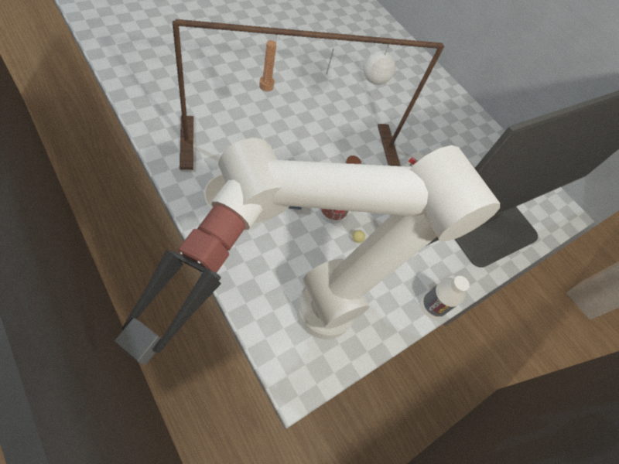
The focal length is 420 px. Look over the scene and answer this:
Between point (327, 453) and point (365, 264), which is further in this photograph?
point (327, 453)

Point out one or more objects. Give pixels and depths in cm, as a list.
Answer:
- ball (379, 67): 84.2 cm
- block (138, 341): 54.0 cm
- monitor (538, 170): 79.7 cm
- bottle (444, 297): 81.0 cm

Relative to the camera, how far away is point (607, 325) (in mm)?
2016

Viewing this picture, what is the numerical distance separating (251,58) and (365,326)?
81.0 centimetres

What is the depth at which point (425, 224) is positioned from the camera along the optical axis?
1.885 ft

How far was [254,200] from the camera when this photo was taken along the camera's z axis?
607mm

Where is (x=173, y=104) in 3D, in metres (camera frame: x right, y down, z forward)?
(-0.339, -0.320, 1.049)

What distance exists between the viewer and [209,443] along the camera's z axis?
146.6 centimetres

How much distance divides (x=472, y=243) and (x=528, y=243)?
0.494ft

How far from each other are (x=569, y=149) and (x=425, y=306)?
0.401 m

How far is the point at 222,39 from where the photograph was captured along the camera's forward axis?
1.205 m

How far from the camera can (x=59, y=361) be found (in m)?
0.399

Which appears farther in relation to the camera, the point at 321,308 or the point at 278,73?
the point at 278,73

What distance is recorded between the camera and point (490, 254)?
984 millimetres

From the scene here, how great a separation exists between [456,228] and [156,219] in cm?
157.3

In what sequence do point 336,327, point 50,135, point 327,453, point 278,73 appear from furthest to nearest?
point 50,135 > point 327,453 > point 278,73 > point 336,327

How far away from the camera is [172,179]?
937mm

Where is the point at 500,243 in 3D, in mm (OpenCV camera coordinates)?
(456, 27, 1005)
